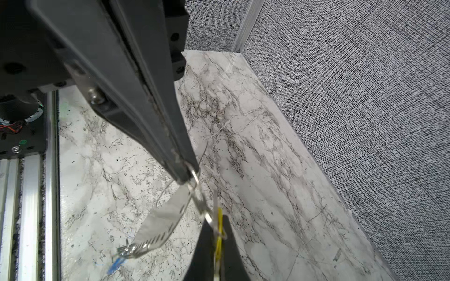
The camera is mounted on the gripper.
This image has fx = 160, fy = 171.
If the gripper were lined up over the yellow key located at (219, 233) but meant to reach the blue key located at (115, 264), which way should it shift in the image, right or left?
[A] right
[B] left
B
Poking the yellow key located at (219, 233) so it drifts away from the blue key located at (115, 264): left or right side, as the camera sees it?
[A] left
[B] right
A
At a constant speed, which of the blue key located at (115, 264) or the yellow key located at (219, 233) would the camera reach later if heading straight for it?
[A] the yellow key
[B] the blue key
B
